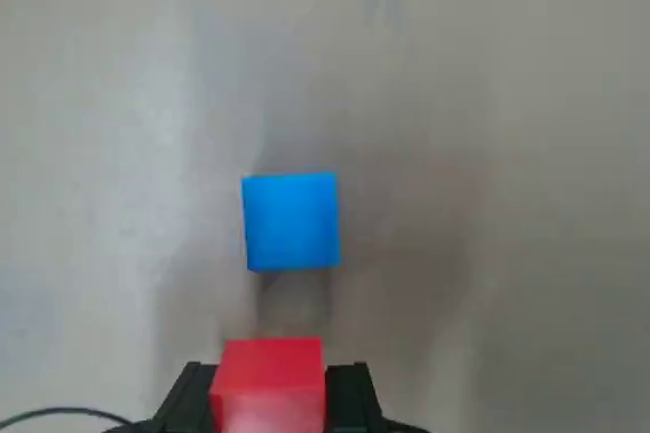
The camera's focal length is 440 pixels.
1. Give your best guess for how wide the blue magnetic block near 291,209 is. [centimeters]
3.4 centimeters
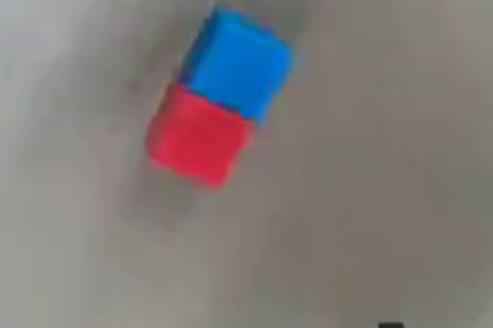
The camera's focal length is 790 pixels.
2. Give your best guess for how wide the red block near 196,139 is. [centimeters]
3.8 centimeters
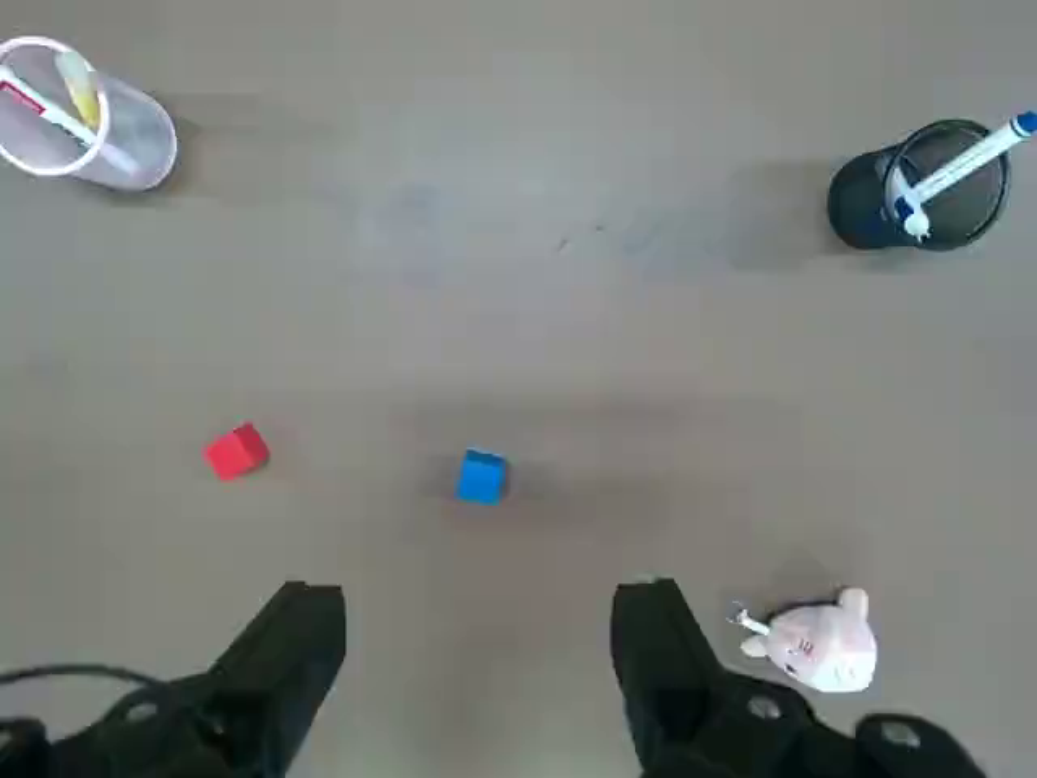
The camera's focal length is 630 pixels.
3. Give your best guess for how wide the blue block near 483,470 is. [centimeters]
3.8 centimeters
